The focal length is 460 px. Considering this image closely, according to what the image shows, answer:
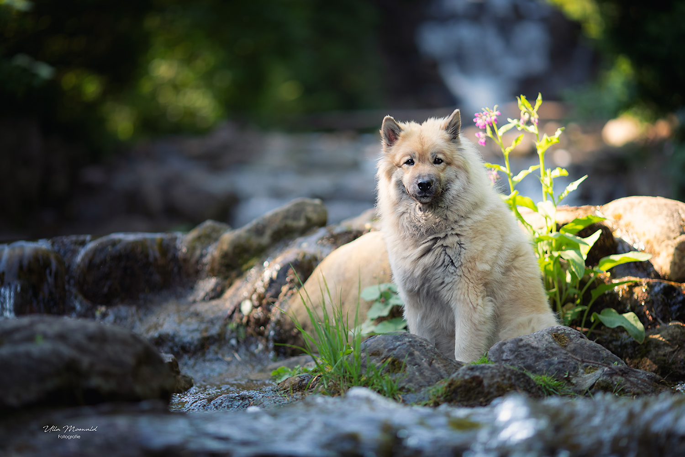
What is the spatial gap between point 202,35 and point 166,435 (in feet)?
66.1

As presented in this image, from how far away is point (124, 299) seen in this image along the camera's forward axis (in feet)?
20.2

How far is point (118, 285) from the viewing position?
6.16 meters

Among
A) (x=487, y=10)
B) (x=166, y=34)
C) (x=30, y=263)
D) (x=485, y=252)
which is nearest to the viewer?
(x=485, y=252)

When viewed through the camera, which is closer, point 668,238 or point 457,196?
point 457,196

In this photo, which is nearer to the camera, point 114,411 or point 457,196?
point 114,411

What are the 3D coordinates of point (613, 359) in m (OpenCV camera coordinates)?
(1.79, 0.87, 3.06)

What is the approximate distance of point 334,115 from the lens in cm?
2356

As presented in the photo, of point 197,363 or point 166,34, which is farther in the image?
point 166,34

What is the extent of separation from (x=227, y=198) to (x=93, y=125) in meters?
4.41

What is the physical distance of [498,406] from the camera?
207 cm

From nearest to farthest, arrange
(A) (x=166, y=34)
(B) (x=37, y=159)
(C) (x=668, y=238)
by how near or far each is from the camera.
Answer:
(C) (x=668, y=238) < (B) (x=37, y=159) < (A) (x=166, y=34)

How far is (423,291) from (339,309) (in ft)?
2.43

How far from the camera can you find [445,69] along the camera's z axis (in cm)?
2630

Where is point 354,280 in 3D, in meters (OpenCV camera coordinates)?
(0.13, 0.56, 5.00)

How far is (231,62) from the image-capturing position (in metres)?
19.6

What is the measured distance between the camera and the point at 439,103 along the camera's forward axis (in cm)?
2602

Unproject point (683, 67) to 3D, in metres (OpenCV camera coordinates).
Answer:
(6.91, -3.25, 9.41)

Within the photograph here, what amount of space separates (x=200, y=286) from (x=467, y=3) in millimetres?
26008

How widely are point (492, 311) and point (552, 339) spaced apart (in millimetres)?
522

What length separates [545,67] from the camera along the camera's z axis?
25.6m

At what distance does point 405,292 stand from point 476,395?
1.32 meters

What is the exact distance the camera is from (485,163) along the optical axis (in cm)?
407
